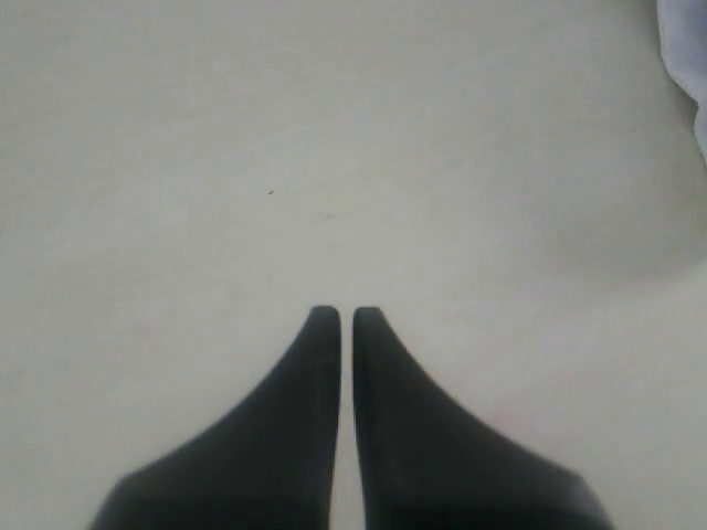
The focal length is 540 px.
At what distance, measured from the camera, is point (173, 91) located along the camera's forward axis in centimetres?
23.4

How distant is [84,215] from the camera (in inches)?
8.76

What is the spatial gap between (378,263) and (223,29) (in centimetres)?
12.3

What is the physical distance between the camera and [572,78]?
0.261 meters

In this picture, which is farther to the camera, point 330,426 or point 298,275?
point 298,275

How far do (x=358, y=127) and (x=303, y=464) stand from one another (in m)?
0.198

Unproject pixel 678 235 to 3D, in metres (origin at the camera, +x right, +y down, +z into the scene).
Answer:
(0.154, -0.002, 0.259)

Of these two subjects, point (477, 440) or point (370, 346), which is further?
point (370, 346)

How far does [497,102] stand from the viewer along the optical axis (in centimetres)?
25.4

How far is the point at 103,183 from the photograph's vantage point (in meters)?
0.225

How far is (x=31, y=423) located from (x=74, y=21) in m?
0.164

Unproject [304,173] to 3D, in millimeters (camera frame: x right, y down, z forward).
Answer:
(-20, -29, 238)

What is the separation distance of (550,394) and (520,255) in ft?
0.205

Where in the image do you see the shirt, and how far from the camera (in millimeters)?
[692, 54], 270 millimeters

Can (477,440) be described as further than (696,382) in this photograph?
No

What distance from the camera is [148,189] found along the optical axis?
0.227 metres

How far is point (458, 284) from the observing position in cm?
24.2

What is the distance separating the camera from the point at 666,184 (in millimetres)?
261
